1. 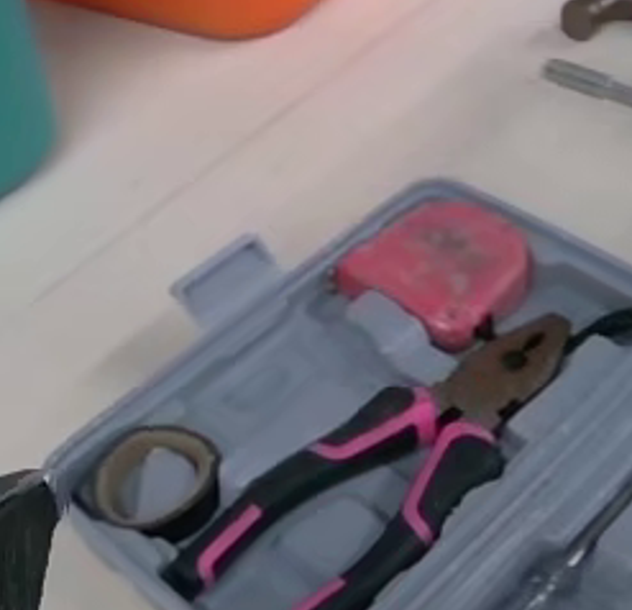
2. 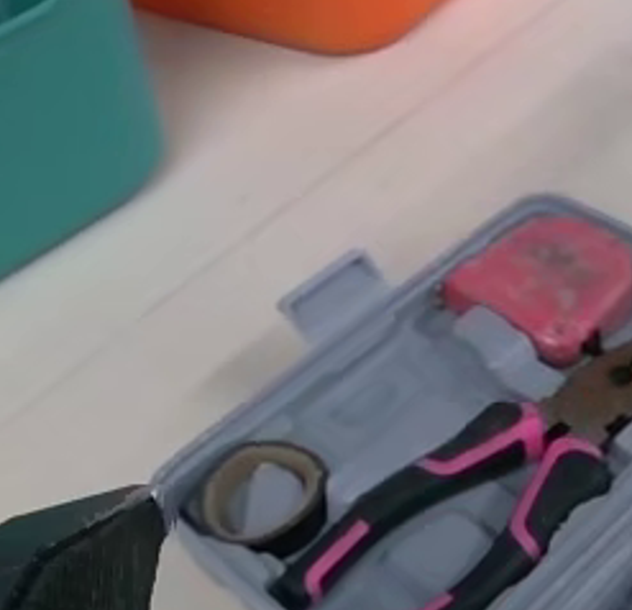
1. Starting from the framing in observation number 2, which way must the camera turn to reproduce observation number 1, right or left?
right
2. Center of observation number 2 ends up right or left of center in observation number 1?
left
